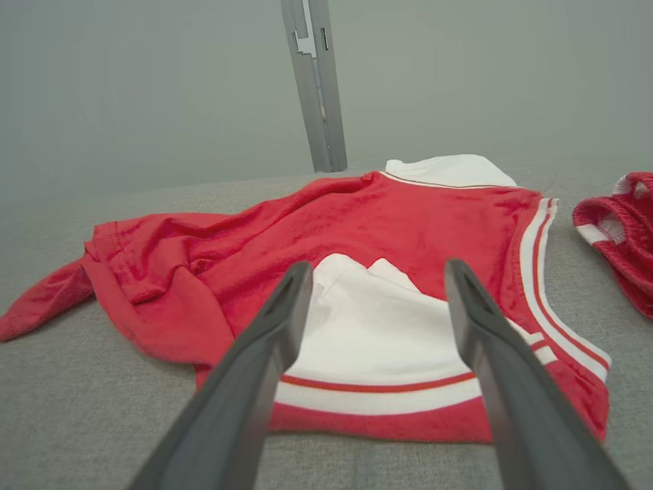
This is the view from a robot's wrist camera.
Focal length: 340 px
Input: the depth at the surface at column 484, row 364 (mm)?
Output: 74 mm
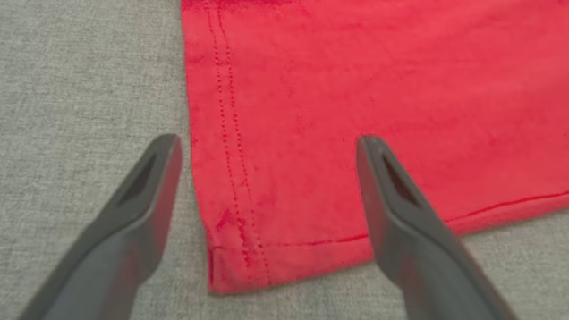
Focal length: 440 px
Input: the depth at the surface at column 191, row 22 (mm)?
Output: 185 mm
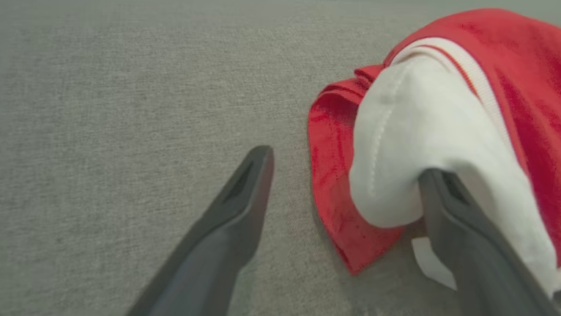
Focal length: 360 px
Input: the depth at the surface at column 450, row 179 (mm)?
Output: 87 mm
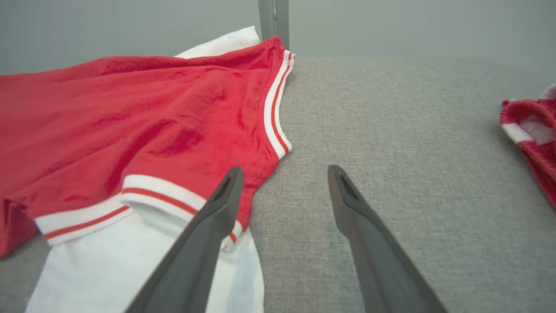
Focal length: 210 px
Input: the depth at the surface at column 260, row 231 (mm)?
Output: 139 mm
